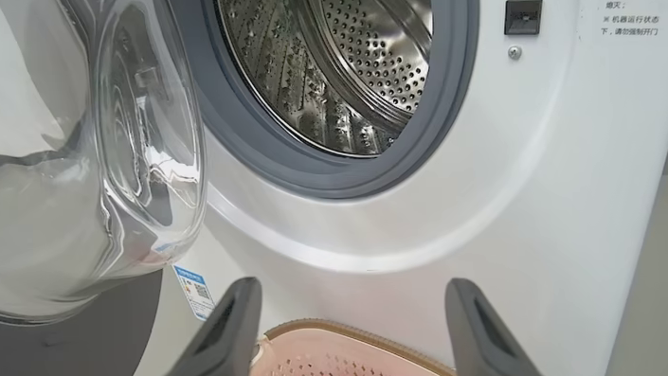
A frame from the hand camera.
The camera sees the spot at pixel (208, 72) at a depth of 528 mm.
The distance between the camera and the spot at pixel (248, 9) comes out to 672 mm.
Depth-wise, of the spot at pixel (603, 82) and the spot at pixel (432, 275), the nearer is the spot at pixel (603, 82).
Weighing the spot at pixel (623, 249) against the spot at pixel (241, 239) for camera distance, the nearer is the spot at pixel (623, 249).
From the viewpoint of this photo, the spot at pixel (406, 202) is 438 mm away.
Straight-line distance, the spot at pixel (603, 82) to the spot at pixel (248, 9): 515 mm.
Between the spot at pixel (241, 239) and the spot at pixel (623, 249), the distance is 408 mm.
Taking depth into account, the spot at pixel (208, 72) and the spot at pixel (406, 202) are 267 mm apart.
